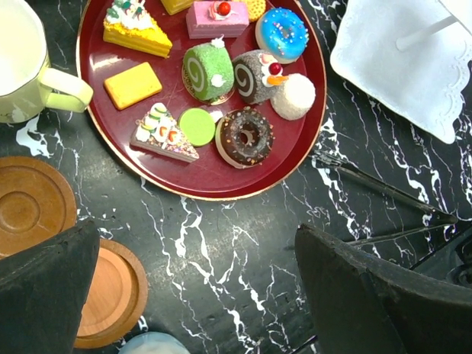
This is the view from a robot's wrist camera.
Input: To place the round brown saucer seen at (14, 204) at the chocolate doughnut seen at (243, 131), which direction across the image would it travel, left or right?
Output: Right
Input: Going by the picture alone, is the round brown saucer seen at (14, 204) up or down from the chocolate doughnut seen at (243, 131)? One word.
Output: Down
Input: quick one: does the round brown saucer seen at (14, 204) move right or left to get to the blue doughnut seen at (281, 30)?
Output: Right
